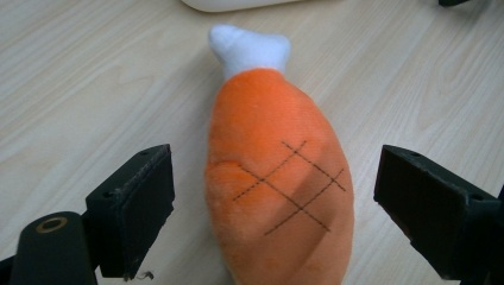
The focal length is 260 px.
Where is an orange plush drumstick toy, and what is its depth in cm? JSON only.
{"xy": [281, 192], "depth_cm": 11.3}
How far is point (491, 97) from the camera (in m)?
0.202
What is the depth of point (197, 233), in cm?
15.2
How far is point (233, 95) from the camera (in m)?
0.132
